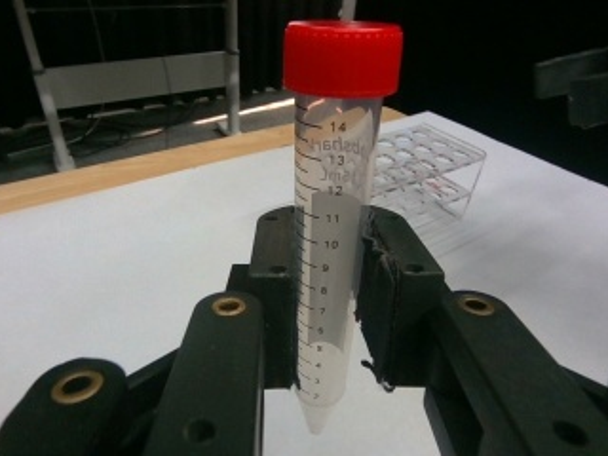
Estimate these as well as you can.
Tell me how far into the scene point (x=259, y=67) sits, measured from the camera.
237.8 cm
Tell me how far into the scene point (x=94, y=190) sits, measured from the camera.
44.2 cm
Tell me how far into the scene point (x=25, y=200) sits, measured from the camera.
41.7 cm
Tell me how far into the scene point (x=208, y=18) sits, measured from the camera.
201.7 cm
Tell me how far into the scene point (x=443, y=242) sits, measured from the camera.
38.5 cm
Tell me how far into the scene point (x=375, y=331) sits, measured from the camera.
8.5 cm
